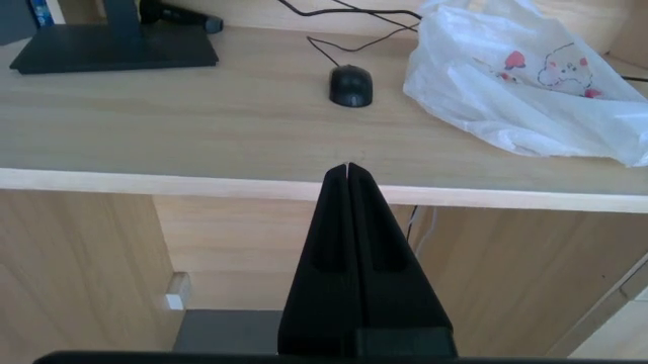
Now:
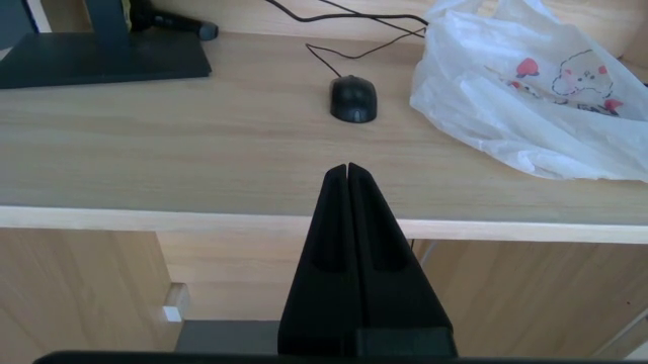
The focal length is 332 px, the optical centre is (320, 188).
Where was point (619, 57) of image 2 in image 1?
[605, 52]
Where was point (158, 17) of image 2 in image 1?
[166, 11]
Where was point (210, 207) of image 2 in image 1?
[221, 174]
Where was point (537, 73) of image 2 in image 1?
[523, 65]
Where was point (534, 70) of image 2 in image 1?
[520, 62]
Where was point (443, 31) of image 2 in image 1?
[436, 25]
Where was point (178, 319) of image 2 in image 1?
[180, 307]
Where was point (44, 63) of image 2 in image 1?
[61, 51]
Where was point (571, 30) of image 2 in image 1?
[555, 25]
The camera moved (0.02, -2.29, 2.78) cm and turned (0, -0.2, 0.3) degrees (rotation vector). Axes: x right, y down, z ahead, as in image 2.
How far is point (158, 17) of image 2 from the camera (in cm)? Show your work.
Match in image 1: (166, 11)
Lens distortion: small
Without the rotation = (166, 11) rotated by (0, 0.2, -0.3) degrees = (166, 12)
Disparity in x = 166 - 158 = 8 px, too small to triangulate
Depth by eye ~ 53.2 cm
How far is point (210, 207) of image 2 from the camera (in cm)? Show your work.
Match in image 1: (221, 174)
Lens distortion: small
Without the rotation = (221, 174) rotated by (0, 0.2, -0.3) degrees = (222, 175)
Disparity in y = 175 - 207 = -32 px
Pixels from centre = 175 - 188 = -13 px
Depth = (focal length * move down - pixels from centre * move ahead) / disparity = (332 * (-2.29) - (-13) * 2.78) / (-32) = (-760.28 - (-36.14)) / (-32) = -724.14 / (-32) = 22.6 cm
